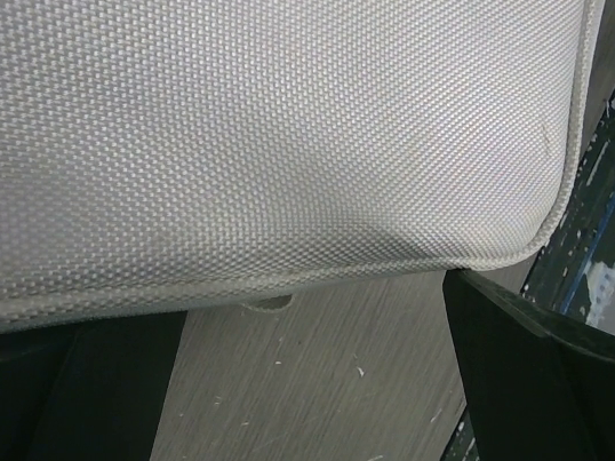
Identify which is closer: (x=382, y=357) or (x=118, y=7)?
(x=118, y=7)

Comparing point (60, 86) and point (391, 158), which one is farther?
point (391, 158)

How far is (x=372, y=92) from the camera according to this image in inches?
4.49

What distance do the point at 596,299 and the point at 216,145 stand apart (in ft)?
1.313

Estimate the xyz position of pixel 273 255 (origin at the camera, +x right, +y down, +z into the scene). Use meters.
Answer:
(-0.008, 0.006, 0.108)

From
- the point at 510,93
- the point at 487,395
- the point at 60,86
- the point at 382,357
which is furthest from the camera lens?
the point at 382,357

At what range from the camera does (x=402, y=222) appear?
0.393 feet

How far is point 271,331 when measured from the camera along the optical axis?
0.732ft

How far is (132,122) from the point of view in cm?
9.3

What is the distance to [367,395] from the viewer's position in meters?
0.269

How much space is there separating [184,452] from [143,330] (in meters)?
0.134

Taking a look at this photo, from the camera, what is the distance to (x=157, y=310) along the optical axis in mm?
102

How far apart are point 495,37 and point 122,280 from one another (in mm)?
119

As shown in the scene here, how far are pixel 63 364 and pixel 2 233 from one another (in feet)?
0.096

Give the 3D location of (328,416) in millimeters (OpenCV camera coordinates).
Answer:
(12, 106, 258)

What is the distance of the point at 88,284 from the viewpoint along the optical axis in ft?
0.306

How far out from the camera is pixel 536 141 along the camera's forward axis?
5.45 inches

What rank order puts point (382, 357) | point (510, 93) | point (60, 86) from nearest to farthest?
point (60, 86), point (510, 93), point (382, 357)

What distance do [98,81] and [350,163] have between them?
59 millimetres

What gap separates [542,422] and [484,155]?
0.075 meters

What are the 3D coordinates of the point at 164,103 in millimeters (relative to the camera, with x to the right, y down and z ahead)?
(-30, -27, 95)

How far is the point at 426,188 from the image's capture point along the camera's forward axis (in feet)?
0.402

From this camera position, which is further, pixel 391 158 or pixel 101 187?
pixel 391 158
